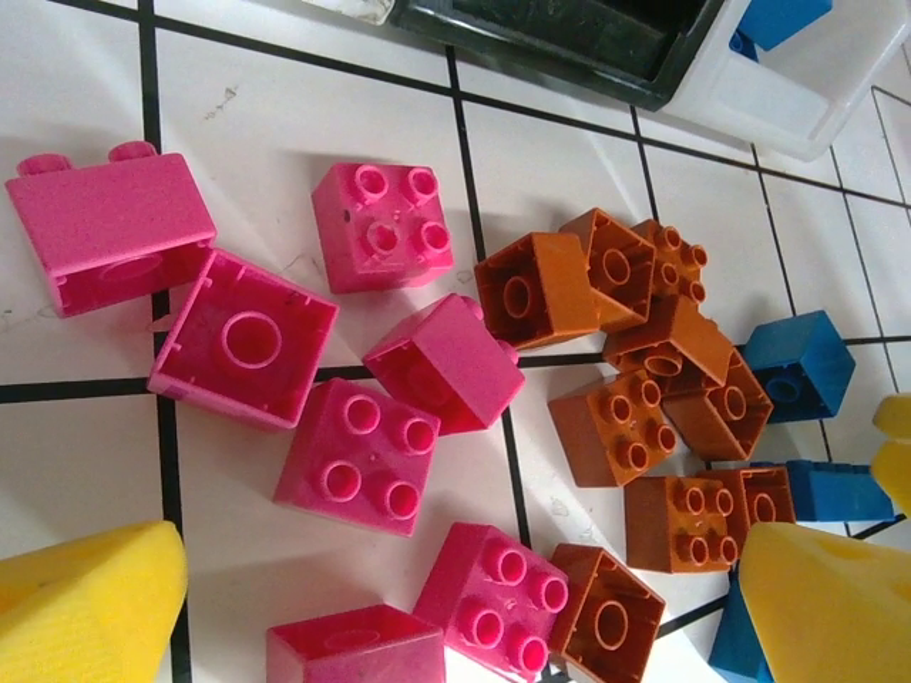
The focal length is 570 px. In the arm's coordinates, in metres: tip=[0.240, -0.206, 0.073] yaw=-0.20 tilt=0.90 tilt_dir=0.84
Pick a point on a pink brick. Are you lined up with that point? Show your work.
Pink brick: pixel (385, 235)
Spot straight below the gripper: (324, 533)
Offset right in the picture ≈ 0.003 m
Offset up in the picture ≈ 0.076 m
Picture right, in the arm's axes = (cos(yaw), sin(yaw)) = (cos(-0.20), sin(-0.20)) = (0.980, -0.199)
Picture up, in the arm's axes = (-sin(yaw), cos(yaw)) = (0.199, 0.980)
Move = offset right · picture right + offset up · picture up = 0.003 · (0.980, -0.199) + 0.076 · (0.199, 0.980) = (0.018, 0.074) m
Target = tip + move = (0.240, -0.206) + (0.018, 0.074) = (0.258, -0.132) m
Distance to move = √(0.018² + 0.074²) = 0.076 m
Lined up (within 0.02 m)? 0.076 ≥ 0.02, so no
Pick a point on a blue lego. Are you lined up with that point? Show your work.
Blue lego: pixel (799, 356)
Spot straight below the gripper: (324, 533)
Offset right in the picture ≈ 0.185 m
Offset up in the picture ≈ 0.067 m
Picture right, in the arm's axes = (cos(yaw), sin(yaw)) = (cos(-0.20), sin(-0.20)) = (0.980, -0.199)
Picture up, in the arm's axes = (-sin(yaw), cos(yaw)) = (0.199, 0.980)
Move = offset right · picture right + offset up · picture up = 0.185 · (0.980, -0.199) + 0.067 · (0.199, 0.980) = (0.195, 0.029) m
Target = tip + move = (0.240, -0.206) + (0.195, 0.029) = (0.435, -0.177) m
Distance to move = √(0.195² + 0.029²) = 0.197 m
Lined up (within 0.02 m)? 0.197 ≥ 0.02, so no
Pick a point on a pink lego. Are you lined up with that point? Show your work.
Pink lego: pixel (121, 231)
Spot straight below the gripper: (324, 533)
Offset right in the picture ≈ -0.056 m
Offset up in the picture ≈ 0.057 m
Picture right, in the arm's axes = (cos(yaw), sin(yaw)) = (cos(-0.20), sin(-0.20)) = (0.980, -0.199)
Picture up, in the arm's axes = (-sin(yaw), cos(yaw)) = (0.199, 0.980)
Move = offset right · picture right + offset up · picture up = -0.056 · (0.980, -0.199) + 0.057 · (0.199, 0.980) = (-0.044, 0.067) m
Target = tip + move = (0.240, -0.206) + (-0.044, 0.067) = (0.196, -0.139) m
Distance to move = √((-0.044)² + 0.067²) = 0.080 m
Lined up (within 0.02 m)? 0.080 ≥ 0.02, so no
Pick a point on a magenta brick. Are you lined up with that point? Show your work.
Magenta brick: pixel (441, 363)
Spot straight below the gripper: (324, 533)
Offset right in the picture ≈ 0.015 m
Offset up in the picture ≈ 0.041 m
Picture right, in the arm's axes = (cos(yaw), sin(yaw)) = (cos(-0.20), sin(-0.20)) = (0.980, -0.199)
Picture up, in the arm's axes = (-sin(yaw), cos(yaw)) = (0.199, 0.980)
Move = offset right · picture right + offset up · picture up = 0.015 · (0.980, -0.199) + 0.041 · (0.199, 0.980) = (0.023, 0.037) m
Target = tip + move = (0.240, -0.206) + (0.023, 0.037) = (0.263, -0.169) m
Distance to move = √(0.023² + 0.037²) = 0.044 m
Lined up (within 0.02 m)? 0.044 ≥ 0.02, so no
